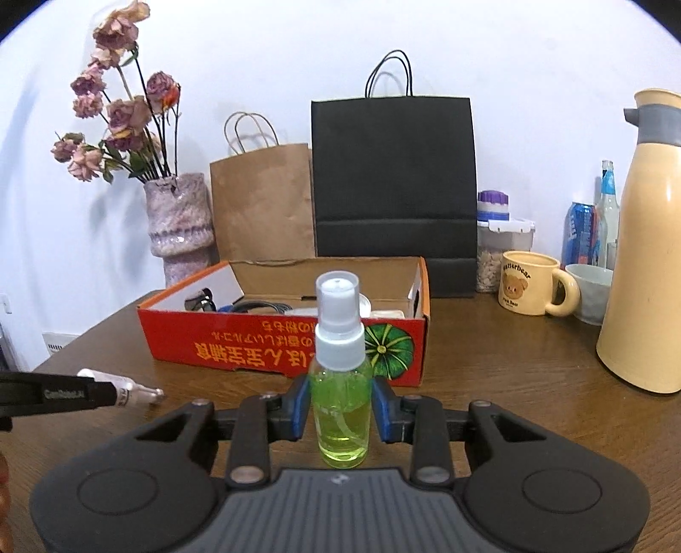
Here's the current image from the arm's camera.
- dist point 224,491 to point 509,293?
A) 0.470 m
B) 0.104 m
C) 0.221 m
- A)
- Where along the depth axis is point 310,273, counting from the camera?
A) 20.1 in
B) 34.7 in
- A)
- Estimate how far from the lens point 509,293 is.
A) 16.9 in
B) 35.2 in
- A)
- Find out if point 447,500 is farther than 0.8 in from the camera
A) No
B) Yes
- B)
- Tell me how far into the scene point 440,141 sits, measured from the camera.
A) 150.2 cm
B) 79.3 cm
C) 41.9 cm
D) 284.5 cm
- C)
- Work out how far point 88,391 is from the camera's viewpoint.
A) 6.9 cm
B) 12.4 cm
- B)
